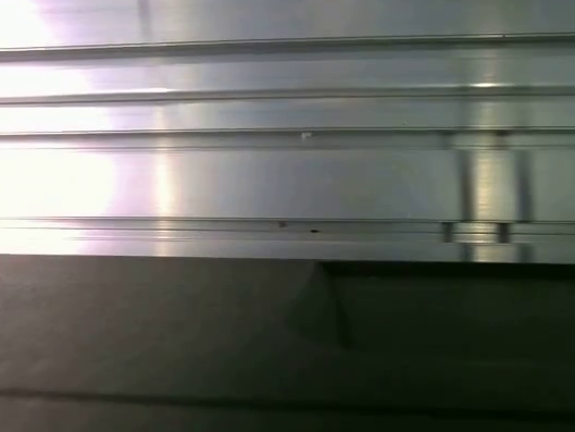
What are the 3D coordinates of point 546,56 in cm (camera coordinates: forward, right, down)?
(18.7, 11.2, -6.9)

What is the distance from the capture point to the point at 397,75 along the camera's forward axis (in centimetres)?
19.2

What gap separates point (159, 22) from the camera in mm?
195

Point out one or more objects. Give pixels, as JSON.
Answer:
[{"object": "slatted aluminium table", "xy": [265, 175]}]

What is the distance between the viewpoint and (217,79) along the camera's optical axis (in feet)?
0.650

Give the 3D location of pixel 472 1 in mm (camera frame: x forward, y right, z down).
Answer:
(183, 77, -90)

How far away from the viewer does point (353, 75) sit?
194 mm

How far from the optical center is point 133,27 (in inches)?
7.74

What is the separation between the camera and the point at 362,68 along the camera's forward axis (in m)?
0.193

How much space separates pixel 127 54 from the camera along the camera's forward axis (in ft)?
0.657

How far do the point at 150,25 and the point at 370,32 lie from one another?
0.319 feet

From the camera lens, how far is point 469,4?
183mm
